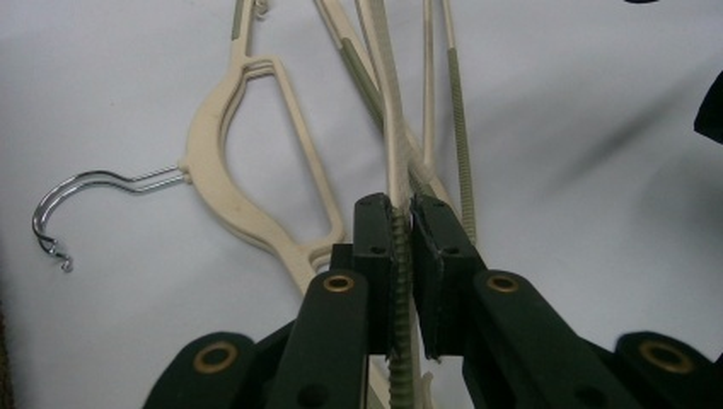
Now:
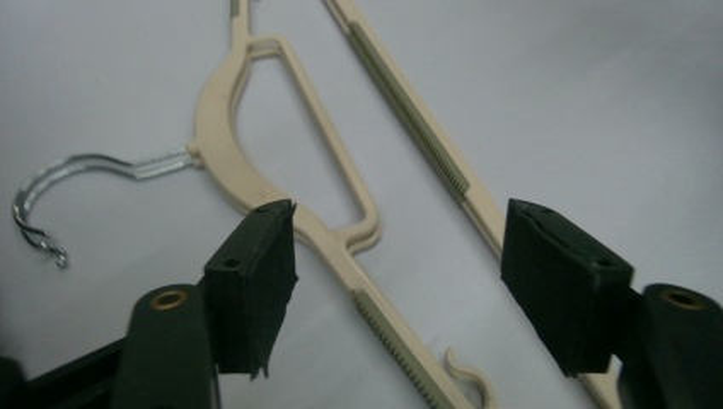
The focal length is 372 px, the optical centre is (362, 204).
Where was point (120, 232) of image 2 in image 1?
[115, 241]
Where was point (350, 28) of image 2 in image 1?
[342, 43]
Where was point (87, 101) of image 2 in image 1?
[101, 122]
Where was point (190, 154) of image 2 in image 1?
[180, 170]
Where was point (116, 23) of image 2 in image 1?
[132, 49]
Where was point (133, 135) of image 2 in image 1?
[135, 153]
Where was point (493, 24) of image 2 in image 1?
[491, 32]
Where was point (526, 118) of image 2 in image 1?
[511, 130]
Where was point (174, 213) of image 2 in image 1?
[162, 225]
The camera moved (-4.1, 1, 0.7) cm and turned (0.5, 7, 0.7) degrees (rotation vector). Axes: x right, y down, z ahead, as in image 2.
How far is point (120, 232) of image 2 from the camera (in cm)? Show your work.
Match in image 1: (115, 241)
Lens distortion: small
Corrected for the turn = (115, 241) rotated by (-0.5, -7, -0.7) degrees = (44, 252)
Parallax in x = 44 - 120 = -76 px
Pixels from centre = 44 - 362 = -318 px
Depth = (focal length * move right - pixels from centre * move ahead) / parallax = (372 * (-4.1) - (-318) * 0.7) / (-76) = (-1525.2 - (-222.6)) / (-76) = -1302.6 / (-76) = 17.1 cm
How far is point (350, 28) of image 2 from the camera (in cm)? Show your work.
Match in image 1: (342, 43)
Lens distortion: small
Corrected for the turn = (342, 43) rotated by (-0.5, -7, -0.7) degrees = (294, 45)
Parallax in x = 294 - 350 = -56 px
Pixels from centre = 294 - 362 = -68 px
Depth = (focal length * move right - pixels from centre * move ahead) / parallax = (372 * (-4.1) - (-68) * 0.7) / (-56) = (-1525.2 - (-47.6)) / (-56) = -1477.6 / (-56) = 26.4 cm
